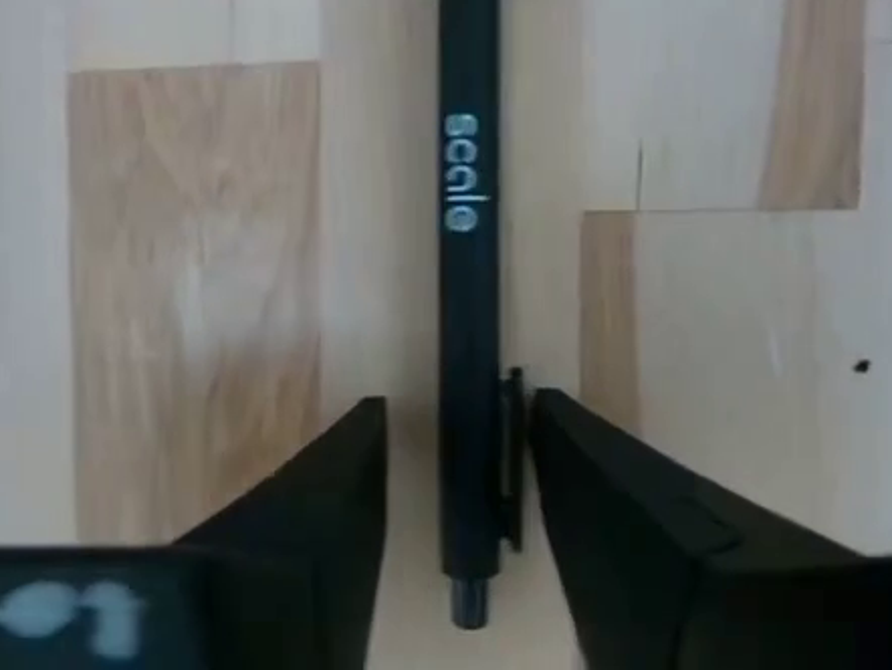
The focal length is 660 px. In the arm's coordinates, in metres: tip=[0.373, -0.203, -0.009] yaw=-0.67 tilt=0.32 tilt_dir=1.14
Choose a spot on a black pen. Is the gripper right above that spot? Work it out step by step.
Black pen: at (471, 249)
Spot straight below the gripper: (467, 426)
Gap right in the picture ≈ 0.001 m
Gap up in the picture ≈ 0.029 m
Picture right, in the arm's axes = (cos(yaw), sin(yaw)) = (cos(-0.67), sin(-0.67)) = (0.784, -0.621)
Picture up, in the arm's axes = (-sin(yaw), cos(yaw)) = (0.621, 0.784)
Move = gap right × picture right + gap up × picture up = 0.001 × (0.784, -0.621) + 0.029 × (0.621, 0.784) = (0.019, 0.022) m
New position = tip + move = (0.373, -0.203) + (0.019, 0.022) = (0.392, -0.181) m
Distance to move = √(0.019² + 0.022²) = 0.029 m
Lined up (within 0.02 m)? 0.029 ≥ 0.02, so no
